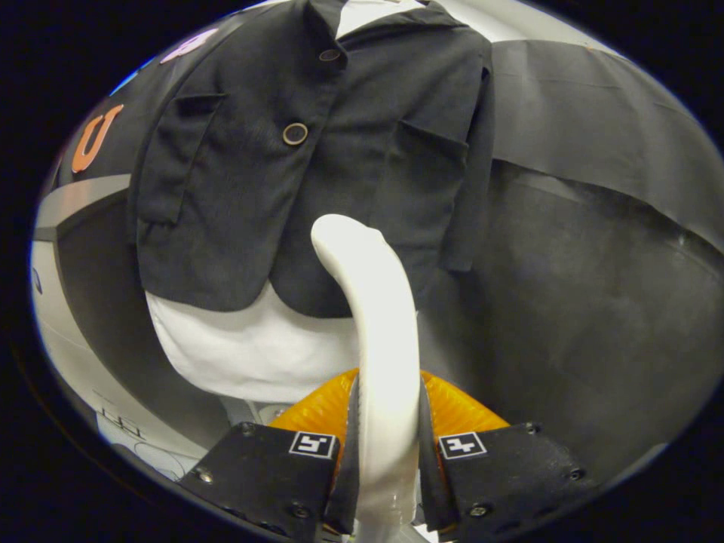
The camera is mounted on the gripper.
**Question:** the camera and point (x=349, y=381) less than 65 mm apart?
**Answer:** No.

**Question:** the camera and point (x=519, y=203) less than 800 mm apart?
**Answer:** Yes.

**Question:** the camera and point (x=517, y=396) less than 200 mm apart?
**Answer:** No.

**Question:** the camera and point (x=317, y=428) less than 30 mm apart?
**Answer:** No.

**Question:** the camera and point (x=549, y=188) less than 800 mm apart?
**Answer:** Yes.

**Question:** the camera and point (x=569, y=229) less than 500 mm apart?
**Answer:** Yes.

